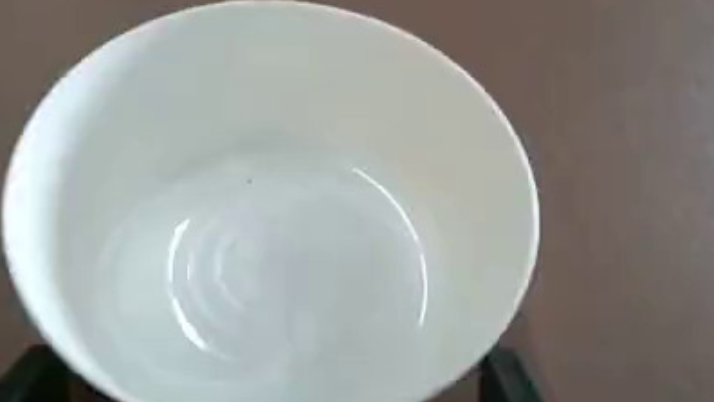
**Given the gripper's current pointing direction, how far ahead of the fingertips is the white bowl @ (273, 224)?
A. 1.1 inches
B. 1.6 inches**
B

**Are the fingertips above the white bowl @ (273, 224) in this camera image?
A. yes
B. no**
B

